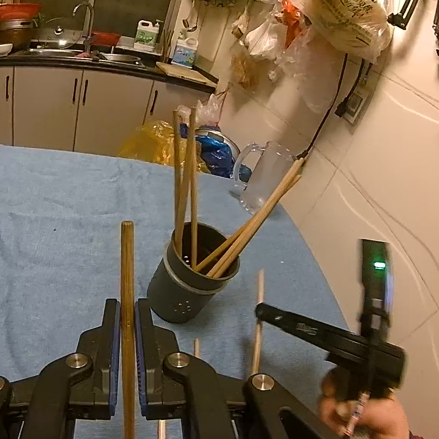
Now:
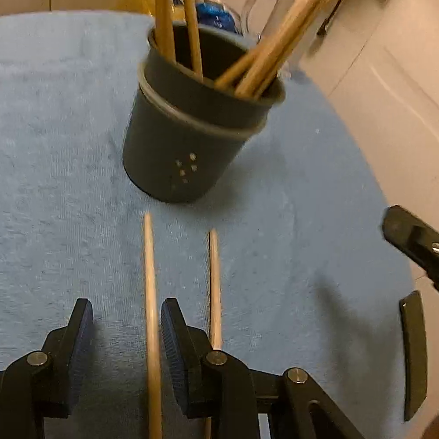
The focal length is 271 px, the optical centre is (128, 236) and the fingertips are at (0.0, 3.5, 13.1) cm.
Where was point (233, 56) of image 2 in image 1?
[216, 240]
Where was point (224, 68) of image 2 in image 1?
[210, 251]
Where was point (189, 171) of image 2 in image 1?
[185, 309]
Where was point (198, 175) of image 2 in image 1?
[189, 310]
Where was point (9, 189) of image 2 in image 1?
[81, 307]
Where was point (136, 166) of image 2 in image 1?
[155, 302]
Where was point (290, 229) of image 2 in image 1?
[248, 337]
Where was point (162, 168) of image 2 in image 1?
[170, 305]
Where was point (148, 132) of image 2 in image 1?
[163, 285]
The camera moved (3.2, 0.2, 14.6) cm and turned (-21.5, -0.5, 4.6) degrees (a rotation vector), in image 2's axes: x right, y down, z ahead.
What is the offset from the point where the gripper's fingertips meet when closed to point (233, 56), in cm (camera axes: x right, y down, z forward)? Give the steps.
Match in image 1: (216, 240)
Lens distortion: too large to triangulate
Depth ≈ 13.8 cm
Right of the camera ≈ 6.9 cm
Down from the camera ≈ -11.8 cm
From the fingertips = (right, down, depth) - fingertips = (6.9, -11.8, 13.8) - (0.0, 3.5, 13.1) = (6.9, -15.3, 0.7) cm
Would the fingertips close on that exact spot? no
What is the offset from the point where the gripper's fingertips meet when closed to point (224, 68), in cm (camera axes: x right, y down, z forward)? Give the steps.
Match in image 1: (210, 251)
Lens distortion: too large to triangulate
Depth ≈ 14.6 cm
Right of the camera ≈ 6.4 cm
Down from the camera ≈ -11.1 cm
From the fingertips = (right, down, depth) - fingertips = (6.4, -11.1, 14.6) - (0.0, 3.5, 13.1) = (6.4, -14.6, 1.5) cm
Would the fingertips close on that exact spot? no
